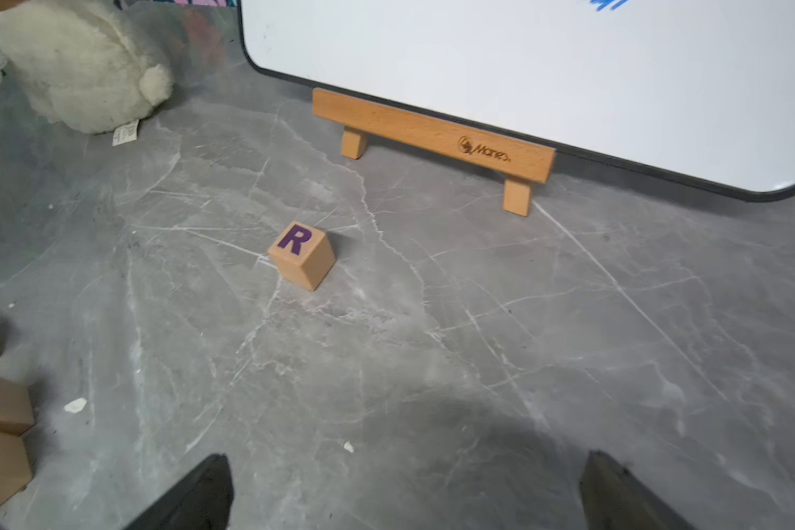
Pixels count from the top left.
Taken left-right from the claw, the plush toy located at (91, 70) is located 29.4 cm left.
The forward offset of the whiteboard located at (707, 70) from the gripper's fingertips along the gripper's axis is 14.8 cm.
Centering the claw on the wooden stand located at (523, 159) means moving it 7.9 cm right and 4.5 cm up.
Taken left-right from the claw, the whiteboard located at (707, 70) is located 16.0 cm right.
Seen from the hand camera, aiming at the plush toy located at (91, 70) calls for a shift up.
